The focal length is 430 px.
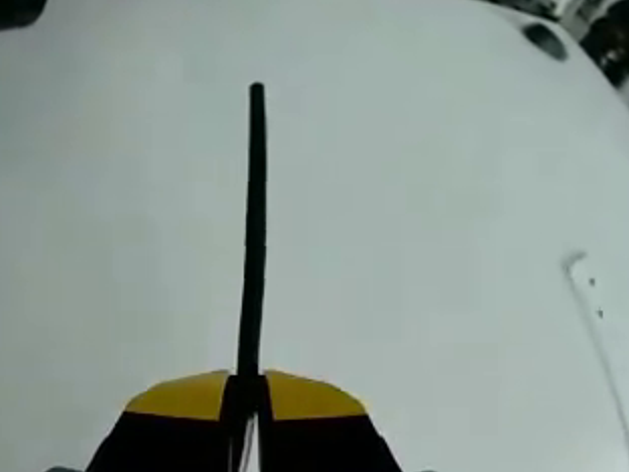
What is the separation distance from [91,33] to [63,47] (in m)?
0.030

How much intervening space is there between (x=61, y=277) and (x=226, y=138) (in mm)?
151

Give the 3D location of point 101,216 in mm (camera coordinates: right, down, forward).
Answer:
(-125, -9, 231)

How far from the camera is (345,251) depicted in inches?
11.23

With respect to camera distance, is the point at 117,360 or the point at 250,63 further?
the point at 250,63

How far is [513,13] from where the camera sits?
0.704 metres

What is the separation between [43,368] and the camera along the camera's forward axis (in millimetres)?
180

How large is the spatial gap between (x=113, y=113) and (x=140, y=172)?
0.055 m

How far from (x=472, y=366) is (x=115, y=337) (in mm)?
231

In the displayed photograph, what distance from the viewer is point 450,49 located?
0.494m

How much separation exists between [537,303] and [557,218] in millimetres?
120

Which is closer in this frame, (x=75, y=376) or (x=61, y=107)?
(x=75, y=376)

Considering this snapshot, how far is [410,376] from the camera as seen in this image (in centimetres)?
25.9

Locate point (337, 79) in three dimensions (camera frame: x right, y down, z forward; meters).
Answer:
(0.024, -0.141, 0.372)

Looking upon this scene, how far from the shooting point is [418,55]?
0.452 metres

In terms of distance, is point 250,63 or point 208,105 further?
point 250,63

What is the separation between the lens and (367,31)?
0.440m

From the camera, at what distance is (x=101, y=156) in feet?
0.814

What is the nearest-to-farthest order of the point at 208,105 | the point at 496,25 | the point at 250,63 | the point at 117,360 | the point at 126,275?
the point at 117,360, the point at 126,275, the point at 208,105, the point at 250,63, the point at 496,25

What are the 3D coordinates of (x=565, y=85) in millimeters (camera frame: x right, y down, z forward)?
(444, -229, 610)

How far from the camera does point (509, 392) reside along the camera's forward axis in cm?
28.0

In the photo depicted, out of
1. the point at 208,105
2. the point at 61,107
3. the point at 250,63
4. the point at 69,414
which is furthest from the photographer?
the point at 250,63

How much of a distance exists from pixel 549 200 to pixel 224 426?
0.434 m
